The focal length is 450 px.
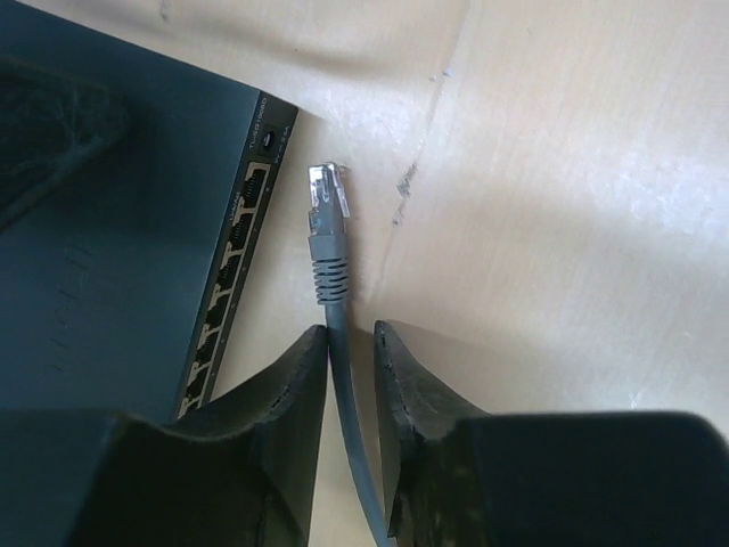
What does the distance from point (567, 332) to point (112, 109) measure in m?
0.15

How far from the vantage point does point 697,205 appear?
0.12 m

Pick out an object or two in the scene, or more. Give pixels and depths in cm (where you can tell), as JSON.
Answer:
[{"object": "plug", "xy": [326, 199], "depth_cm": 14.4}, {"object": "grey cable", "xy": [334, 291]}]

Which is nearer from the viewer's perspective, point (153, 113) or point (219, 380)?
point (153, 113)

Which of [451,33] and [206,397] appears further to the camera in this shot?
[206,397]

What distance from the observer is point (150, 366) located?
0.495 feet

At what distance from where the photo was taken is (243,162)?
0.13m

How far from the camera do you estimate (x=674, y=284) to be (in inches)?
5.03

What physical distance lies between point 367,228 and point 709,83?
102mm

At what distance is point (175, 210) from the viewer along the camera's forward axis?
0.14 metres

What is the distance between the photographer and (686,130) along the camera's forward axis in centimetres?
12.1

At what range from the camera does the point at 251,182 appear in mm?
139

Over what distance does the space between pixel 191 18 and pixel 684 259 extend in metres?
0.17

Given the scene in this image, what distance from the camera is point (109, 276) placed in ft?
0.49

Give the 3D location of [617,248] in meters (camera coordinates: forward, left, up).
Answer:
(0.130, -0.073, 0.008)

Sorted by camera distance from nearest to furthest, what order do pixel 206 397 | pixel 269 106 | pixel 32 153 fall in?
pixel 32 153
pixel 269 106
pixel 206 397

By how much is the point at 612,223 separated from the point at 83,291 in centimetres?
17.0

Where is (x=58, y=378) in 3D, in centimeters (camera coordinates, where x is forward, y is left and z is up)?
(16.2, 11.2, -3.7)
